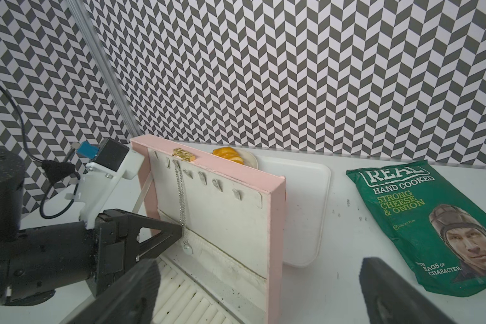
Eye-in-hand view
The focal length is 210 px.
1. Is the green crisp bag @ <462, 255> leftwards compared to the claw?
nope
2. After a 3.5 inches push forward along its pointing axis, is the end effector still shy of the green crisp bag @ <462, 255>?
yep
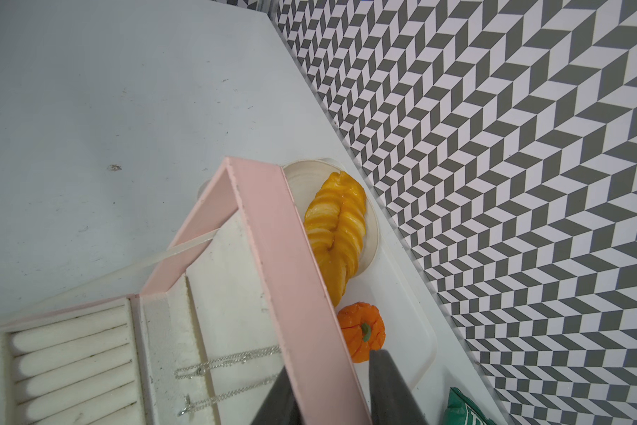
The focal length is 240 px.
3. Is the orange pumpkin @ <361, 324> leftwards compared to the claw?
nope
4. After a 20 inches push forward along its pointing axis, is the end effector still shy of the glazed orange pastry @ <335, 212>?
nope
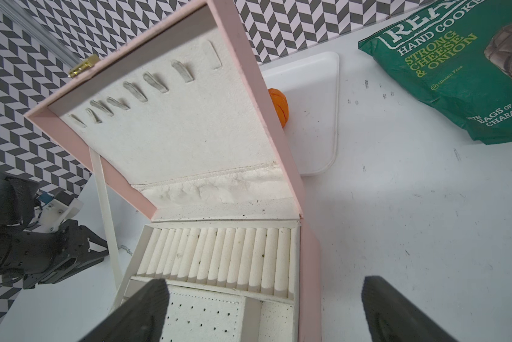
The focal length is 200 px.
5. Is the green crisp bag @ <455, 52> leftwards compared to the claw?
nope
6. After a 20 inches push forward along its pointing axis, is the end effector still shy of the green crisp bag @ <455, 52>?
nope
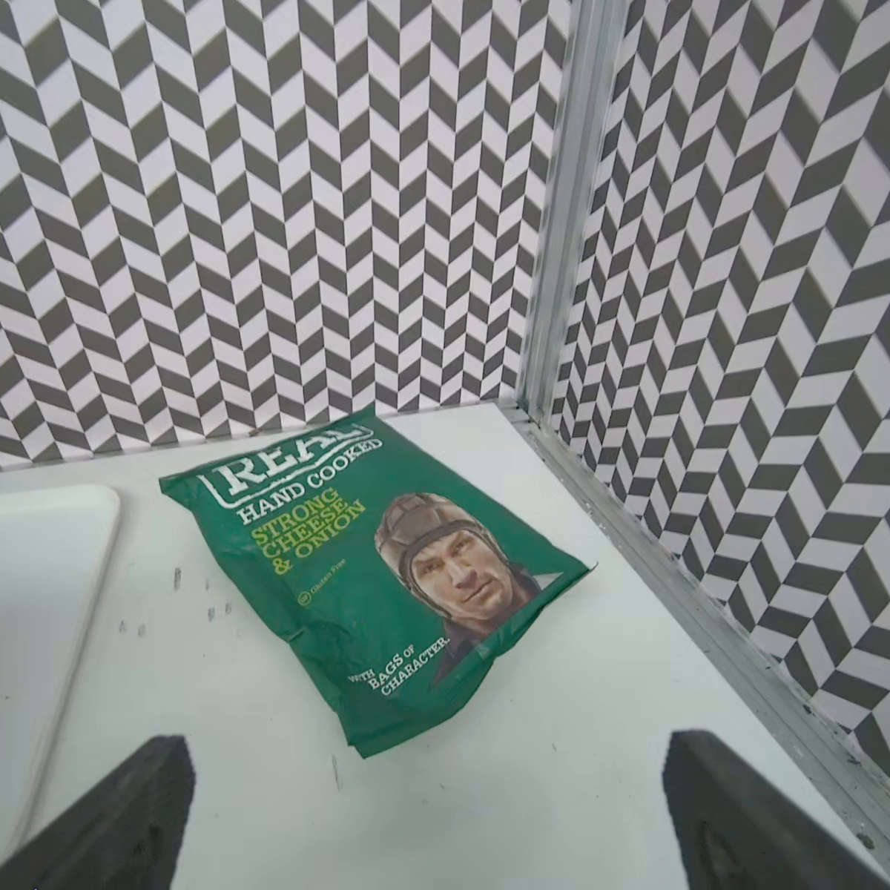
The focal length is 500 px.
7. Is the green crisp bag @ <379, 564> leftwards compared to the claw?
yep
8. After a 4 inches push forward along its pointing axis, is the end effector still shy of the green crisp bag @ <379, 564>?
yep
